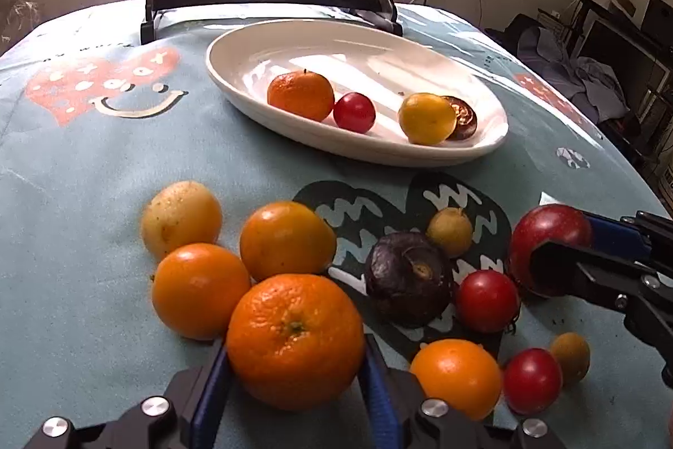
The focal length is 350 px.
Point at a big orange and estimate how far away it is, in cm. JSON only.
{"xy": [295, 331], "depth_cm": 9.7}
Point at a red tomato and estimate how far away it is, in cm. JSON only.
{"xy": [486, 300], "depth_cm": 13.9}
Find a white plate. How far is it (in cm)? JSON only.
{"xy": [373, 63], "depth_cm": 32.4}
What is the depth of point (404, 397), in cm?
8.3
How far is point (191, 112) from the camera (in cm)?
23.4
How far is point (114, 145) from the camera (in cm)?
20.1
